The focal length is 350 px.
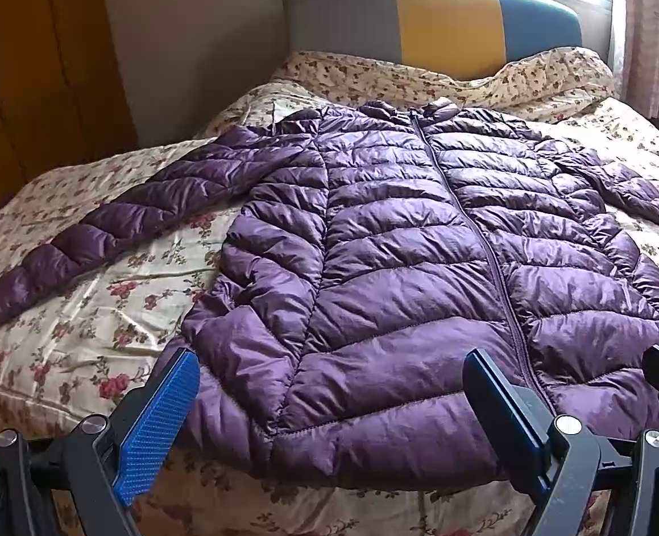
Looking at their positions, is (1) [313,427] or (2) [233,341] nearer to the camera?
(1) [313,427]

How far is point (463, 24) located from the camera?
91.2 centimetres

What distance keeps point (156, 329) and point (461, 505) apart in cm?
26.6

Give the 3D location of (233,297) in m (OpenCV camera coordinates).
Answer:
(-0.075, 0.023, 0.268)

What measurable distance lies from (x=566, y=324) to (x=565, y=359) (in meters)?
0.032

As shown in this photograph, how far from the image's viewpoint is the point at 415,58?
0.985m

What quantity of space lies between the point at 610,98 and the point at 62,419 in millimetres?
1577

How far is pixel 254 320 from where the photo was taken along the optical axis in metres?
0.236

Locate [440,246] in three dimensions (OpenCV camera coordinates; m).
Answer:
(0.093, -0.018, 0.285)

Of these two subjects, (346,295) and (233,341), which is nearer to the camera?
(233,341)

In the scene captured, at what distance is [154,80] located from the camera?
55.42 inches

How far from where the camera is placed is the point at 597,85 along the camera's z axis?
34.42 inches

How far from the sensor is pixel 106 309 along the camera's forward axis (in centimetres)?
29.3

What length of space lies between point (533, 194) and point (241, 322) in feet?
1.120

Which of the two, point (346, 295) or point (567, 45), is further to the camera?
point (567, 45)

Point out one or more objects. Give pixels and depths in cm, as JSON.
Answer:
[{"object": "purple jacket", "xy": [423, 277], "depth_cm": 25.3}, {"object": "bed", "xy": [65, 351], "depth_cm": 25.6}]

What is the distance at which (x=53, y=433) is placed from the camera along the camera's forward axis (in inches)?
8.01

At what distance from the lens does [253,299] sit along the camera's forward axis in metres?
0.249
